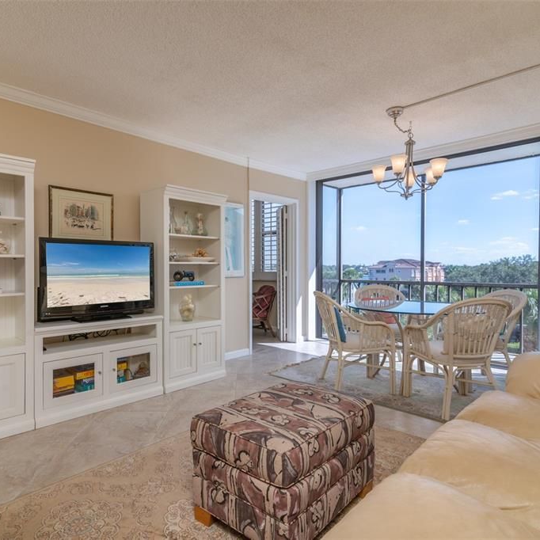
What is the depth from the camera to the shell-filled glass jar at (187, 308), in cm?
398.0
